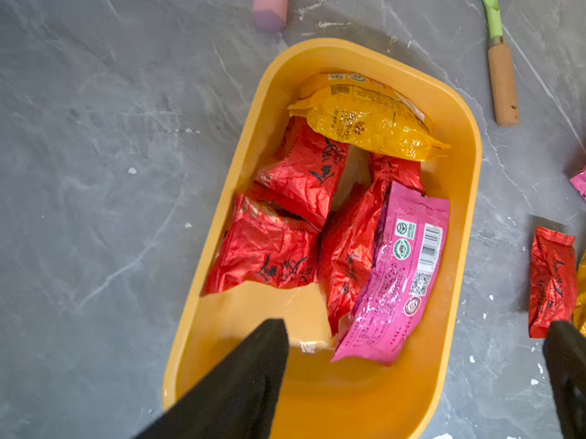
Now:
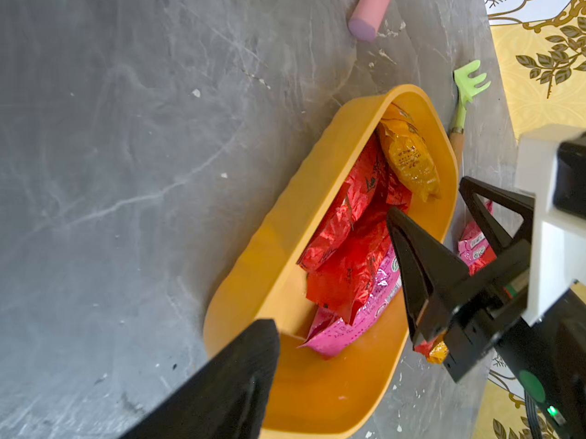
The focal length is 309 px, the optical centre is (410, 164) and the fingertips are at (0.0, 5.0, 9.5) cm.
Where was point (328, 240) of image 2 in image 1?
[253, 256]
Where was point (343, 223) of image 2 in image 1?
[273, 232]
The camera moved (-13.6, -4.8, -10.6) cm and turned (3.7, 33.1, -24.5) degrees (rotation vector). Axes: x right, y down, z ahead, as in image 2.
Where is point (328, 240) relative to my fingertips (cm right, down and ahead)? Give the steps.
Match in image 1: (253, 256)
Lens distortion: small
Corrected for the turn = (253, 256) rotated by (-3.7, -33.1, 24.5) degrees = (-201, 166)
Parallax in x = -201 - 328 = -529 px
Pixels from centre = -201 - 410 = -611 px
Depth = (focal length · move right - pixels from centre · move ahead) / parallax = (309 · (-13.6) - (-611) · (-10.6)) / (-529) = (-4202.4 - 6476.6) / (-529) = -10679 / (-529) = 20.2 cm
Right of the camera ≈ -5.4 cm
Down from the camera ≈ 4.7 cm
From the fingertips = (right, down, depth) - fingertips = (-5.4, 4.7, 20.2) - (0.0, 5.0, 9.5) = (-5.4, -0.3, 10.7) cm
Between the fingers? no
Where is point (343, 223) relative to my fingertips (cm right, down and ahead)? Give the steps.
Match in image 1: (273, 232)
Lens distortion: small
Corrected for the turn = (273, 232) rotated by (-3.7, -33.1, 24.5) degrees = (-109, 142)
Parallax in x = -109 - 343 = -452 px
Pixels from centre = -109 - 410 = -519 px
Depth = (focal length · move right - pixels from centre · move ahead) / parallax = (309 · (-13.6) - (-519) · (-10.6)) / (-452) = (-4202.4 - 5501.4) / (-452) = -9703.8 / (-452) = 21.5 cm
Right of the camera ≈ -4.7 cm
Down from the camera ≈ 3.9 cm
From the fingertips = (right, down, depth) - fingertips = (-4.7, 3.9, 21.5) - (0.0, 5.0, 9.5) = (-4.7, -1.1, 12.0) cm
Between the fingers? no
